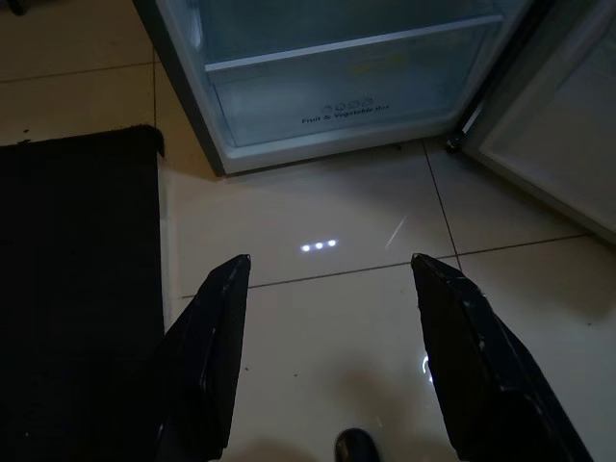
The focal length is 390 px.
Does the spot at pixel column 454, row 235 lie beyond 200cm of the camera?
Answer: No.
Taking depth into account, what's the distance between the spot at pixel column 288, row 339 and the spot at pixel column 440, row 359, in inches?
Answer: 25.9in.
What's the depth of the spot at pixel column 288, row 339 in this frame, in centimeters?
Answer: 71.9cm.
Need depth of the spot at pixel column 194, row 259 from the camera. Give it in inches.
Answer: 30.6in.
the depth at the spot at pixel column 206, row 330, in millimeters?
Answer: 74mm.
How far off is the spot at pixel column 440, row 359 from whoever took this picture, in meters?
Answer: 0.090m.
